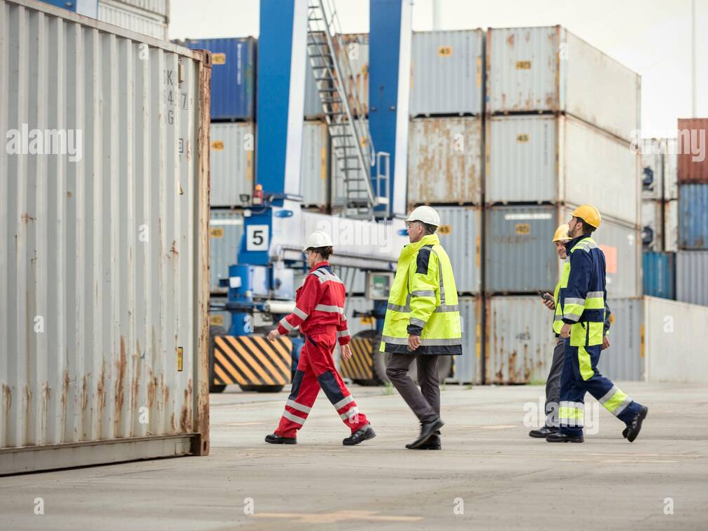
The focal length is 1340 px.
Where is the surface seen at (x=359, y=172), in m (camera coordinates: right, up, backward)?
(0.12, 1.88, -27.13)

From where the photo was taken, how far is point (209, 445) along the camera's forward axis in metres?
10.6

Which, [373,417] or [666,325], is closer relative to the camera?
[373,417]

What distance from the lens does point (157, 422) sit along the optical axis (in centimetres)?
987

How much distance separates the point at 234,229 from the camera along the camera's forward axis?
106 feet

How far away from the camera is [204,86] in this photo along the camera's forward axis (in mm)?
10463

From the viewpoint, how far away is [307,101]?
3291 cm

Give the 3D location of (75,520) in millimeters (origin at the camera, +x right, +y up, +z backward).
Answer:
(-1341, -1231, -6457)

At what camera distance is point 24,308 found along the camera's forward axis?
863cm

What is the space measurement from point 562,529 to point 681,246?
133ft

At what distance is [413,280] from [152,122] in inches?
94.7

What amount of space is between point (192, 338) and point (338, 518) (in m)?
4.03

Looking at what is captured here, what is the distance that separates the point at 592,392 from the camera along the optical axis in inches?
445

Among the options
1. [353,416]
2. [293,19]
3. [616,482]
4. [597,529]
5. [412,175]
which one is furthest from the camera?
[412,175]

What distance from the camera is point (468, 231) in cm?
3228

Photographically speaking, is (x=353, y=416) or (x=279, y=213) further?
(x=279, y=213)

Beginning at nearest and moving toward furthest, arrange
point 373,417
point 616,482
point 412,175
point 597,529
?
point 597,529 → point 616,482 → point 373,417 → point 412,175

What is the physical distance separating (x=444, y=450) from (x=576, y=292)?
1.70 meters

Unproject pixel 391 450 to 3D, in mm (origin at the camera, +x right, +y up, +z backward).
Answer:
(308, -1521, -11030)

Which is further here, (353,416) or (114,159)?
(353,416)

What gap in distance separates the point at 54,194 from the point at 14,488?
207cm

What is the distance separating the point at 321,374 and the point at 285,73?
11.7 m

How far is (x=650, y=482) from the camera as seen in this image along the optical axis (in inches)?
326
